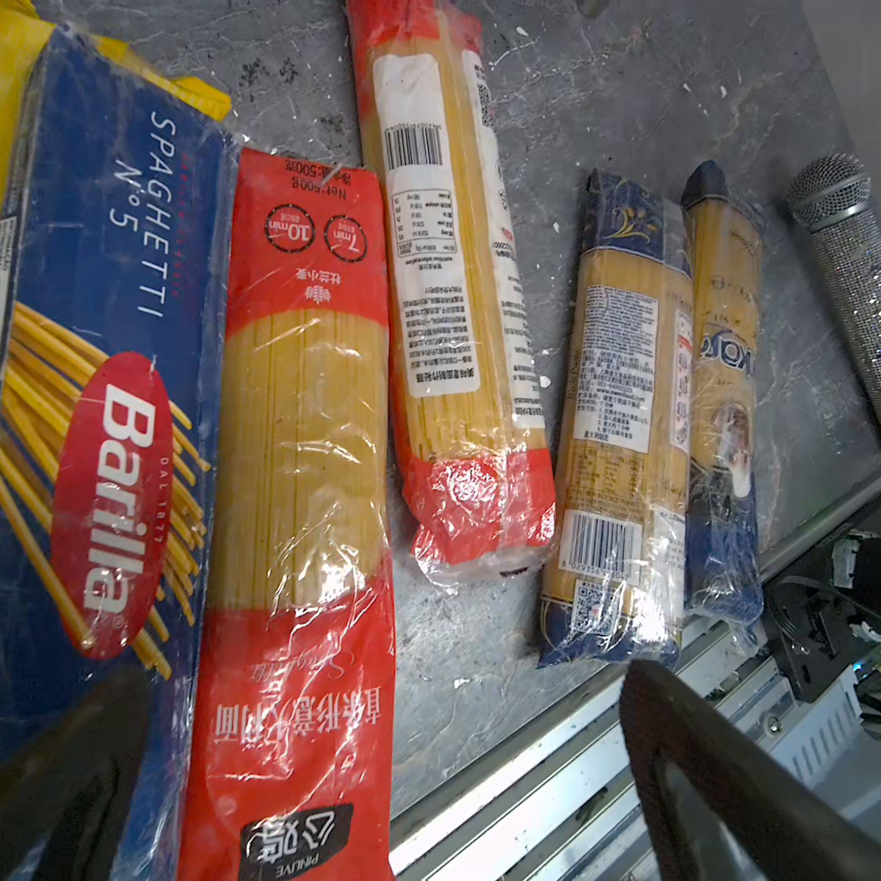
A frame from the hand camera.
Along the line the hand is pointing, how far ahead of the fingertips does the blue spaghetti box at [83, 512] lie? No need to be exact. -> approx. 5 cm
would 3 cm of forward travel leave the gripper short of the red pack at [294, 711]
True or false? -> true
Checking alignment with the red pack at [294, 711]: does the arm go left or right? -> left
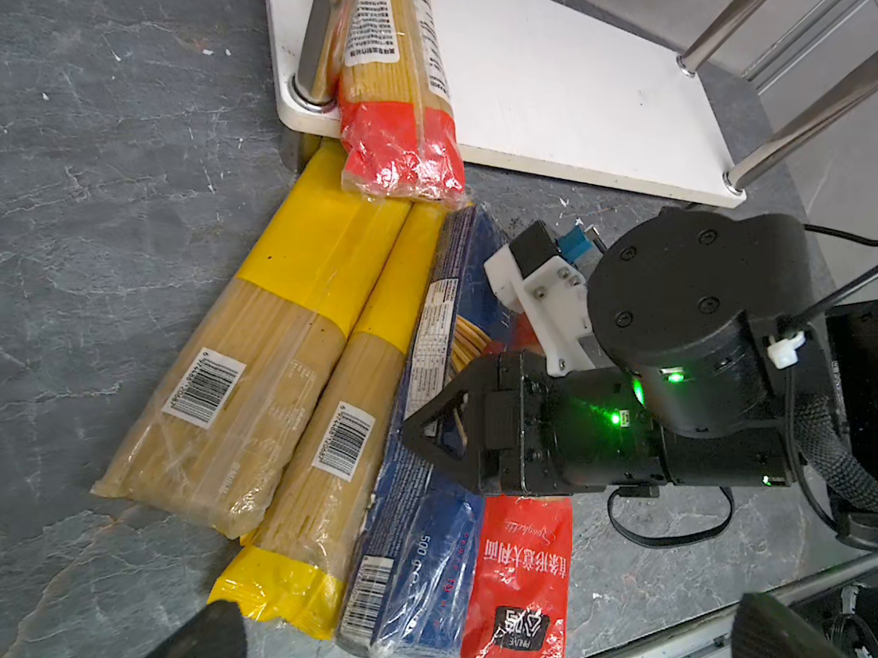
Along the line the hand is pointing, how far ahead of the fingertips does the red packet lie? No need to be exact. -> approx. 14 cm
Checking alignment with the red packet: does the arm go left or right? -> right
